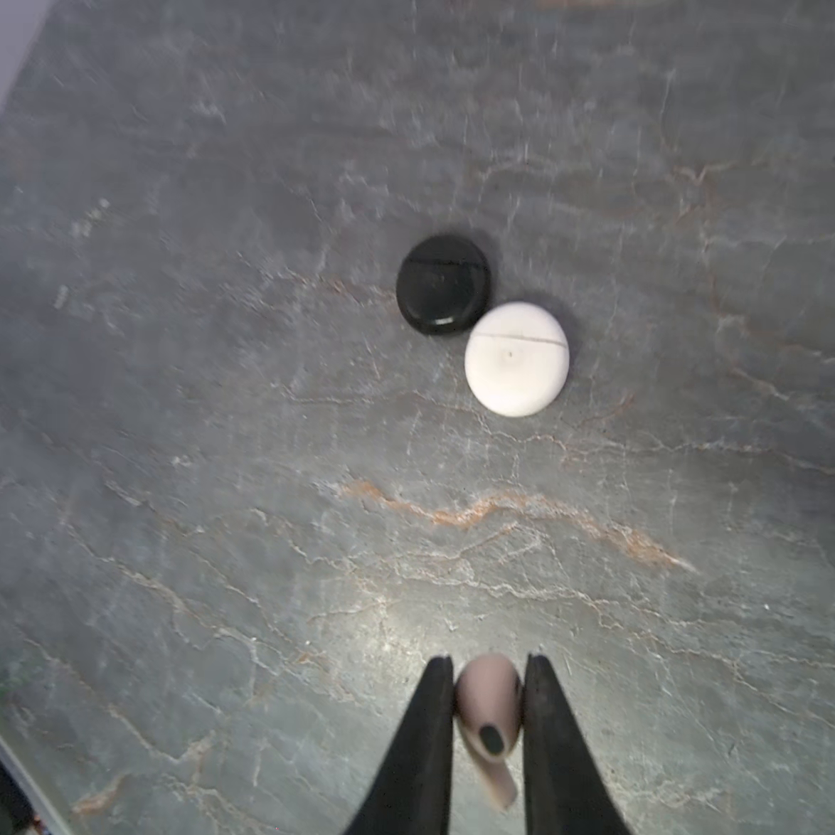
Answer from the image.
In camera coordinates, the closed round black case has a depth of 23.3 centimetres.
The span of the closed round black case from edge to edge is 5.0 centimetres.
